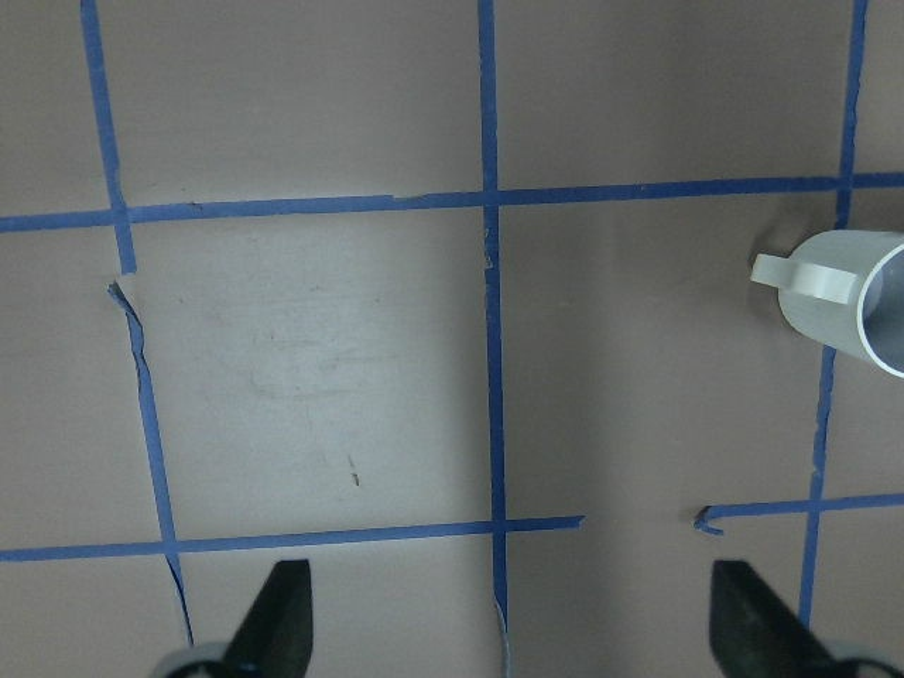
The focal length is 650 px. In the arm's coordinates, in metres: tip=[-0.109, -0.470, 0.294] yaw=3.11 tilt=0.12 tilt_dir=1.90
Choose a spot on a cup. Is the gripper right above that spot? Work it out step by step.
Cup: pixel (839, 283)
Spot straight below the gripper: (454, 329)
Offset right in the image ≈ 0.216 m
Offset up in the image ≈ 0.041 m
Image right, in the arm's axes = (cos(yaw), sin(yaw)) = (cos(3.11), sin(3.11)) = (-1.000, 0.032)
Image up, in the arm's axes = (-sin(yaw), cos(yaw)) = (-0.032, -1.000)
Move = offset right × image right + offset up × image up = 0.216 × (-1.000, 0.032) + 0.041 × (-0.032, -1.000) = (-0.217, -0.034) m
Target = tip + move = (-0.109, -0.470) + (-0.217, -0.034) = (-0.326, -0.504) m
Distance to move = √((-0.217)² + (-0.034)²) = 0.220 m
Lined up (within 0.02 m)? 0.220 ≥ 0.02, so no
